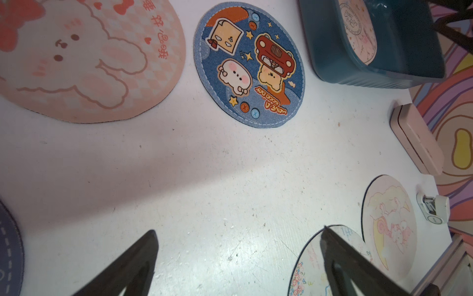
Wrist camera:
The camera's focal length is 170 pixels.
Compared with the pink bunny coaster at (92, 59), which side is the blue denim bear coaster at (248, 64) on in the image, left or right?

right

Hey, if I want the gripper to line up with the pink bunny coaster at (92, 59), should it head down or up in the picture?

up

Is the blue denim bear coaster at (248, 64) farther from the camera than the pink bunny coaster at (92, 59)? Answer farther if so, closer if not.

farther

